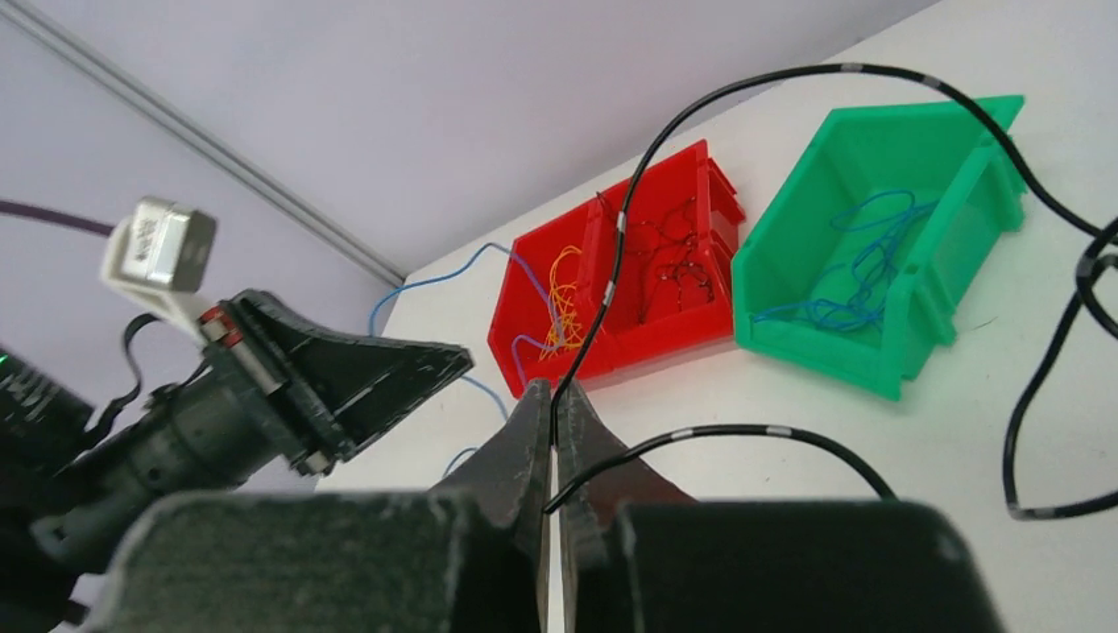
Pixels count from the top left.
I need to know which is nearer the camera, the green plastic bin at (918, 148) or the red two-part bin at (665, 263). The green plastic bin.
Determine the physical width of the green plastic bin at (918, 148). 13.3cm.
